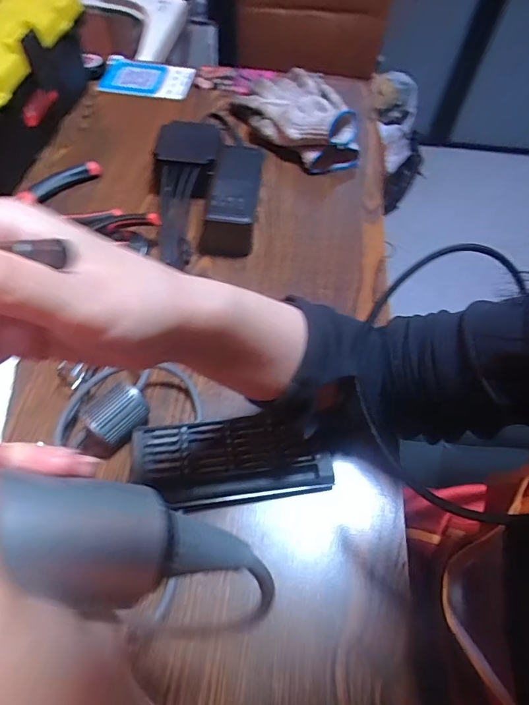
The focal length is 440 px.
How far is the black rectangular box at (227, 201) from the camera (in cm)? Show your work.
Edges: (239, 144), (223, 257)
True span: about 12.6 cm
Span in pixels = sqrt((239 - 223)^2 + (257 - 144)^2) = 114 px
Depth = focal length * true span / span in pixels = 440 * 12.6 / 114 = 48.6 cm
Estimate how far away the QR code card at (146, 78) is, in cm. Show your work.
Edges: (103, 73), (190, 87)
True span: about 13.0 cm
Span in pixels = sqrt((190 - 103)^2 + (87 - 73)^2) = 88 px
Depth = focal length * true span / span in pixels = 440 * 13.0 / 88 = 65.0 cm
